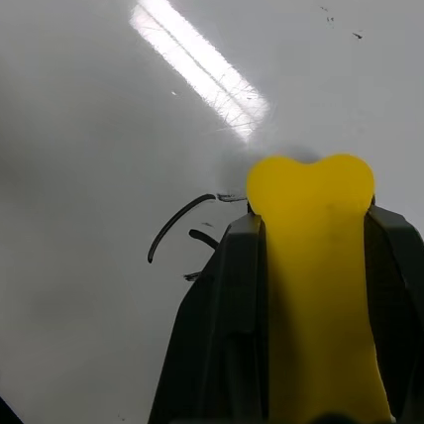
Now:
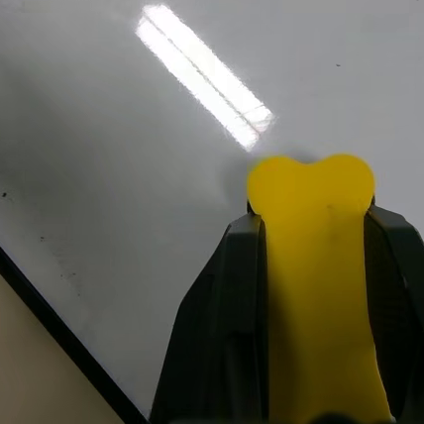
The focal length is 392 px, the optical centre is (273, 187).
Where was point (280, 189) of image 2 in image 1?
moved
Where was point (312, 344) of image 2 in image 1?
moved
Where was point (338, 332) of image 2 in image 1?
moved
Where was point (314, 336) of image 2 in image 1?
moved
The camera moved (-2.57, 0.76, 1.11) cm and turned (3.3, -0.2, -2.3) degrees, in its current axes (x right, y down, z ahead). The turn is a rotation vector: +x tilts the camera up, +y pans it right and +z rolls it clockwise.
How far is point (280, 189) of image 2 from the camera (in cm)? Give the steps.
In image 1: it moved, so can't triangulate
Estimated depth ≈ 9.3 cm
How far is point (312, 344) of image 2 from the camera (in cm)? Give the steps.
In image 1: it moved, so can't triangulate
Estimated depth ≈ 8.6 cm
